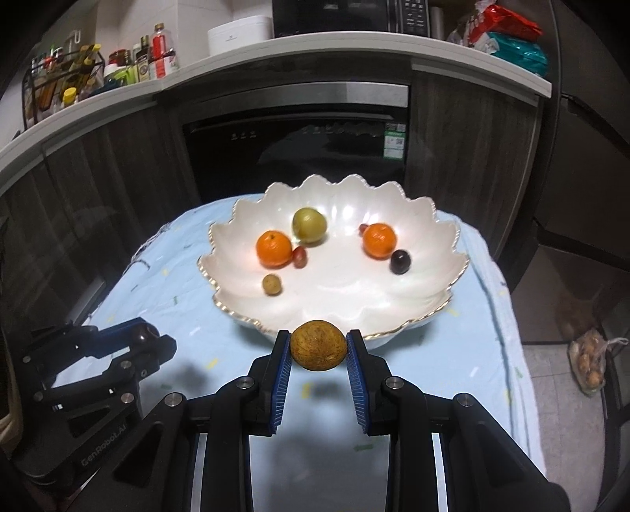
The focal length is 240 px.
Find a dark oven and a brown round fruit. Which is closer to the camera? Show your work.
Dark oven: at (299, 146), depth ≈ 51.9 cm
Brown round fruit: at (318, 345), depth ≈ 10.5 cm
Depths: 10.5 < 51.9
Closer to the camera: brown round fruit
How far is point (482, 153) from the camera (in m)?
0.413
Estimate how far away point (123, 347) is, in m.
0.125
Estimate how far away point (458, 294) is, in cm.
25.4
